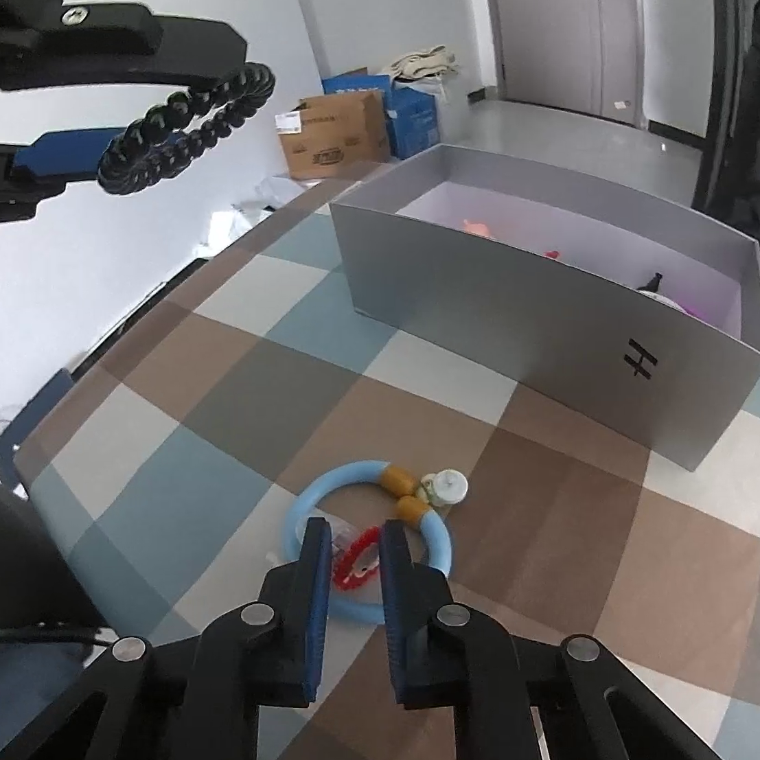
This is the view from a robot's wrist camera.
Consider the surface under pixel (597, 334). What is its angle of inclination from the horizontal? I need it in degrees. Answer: 90 degrees
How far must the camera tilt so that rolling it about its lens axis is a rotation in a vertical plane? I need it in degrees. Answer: 47 degrees
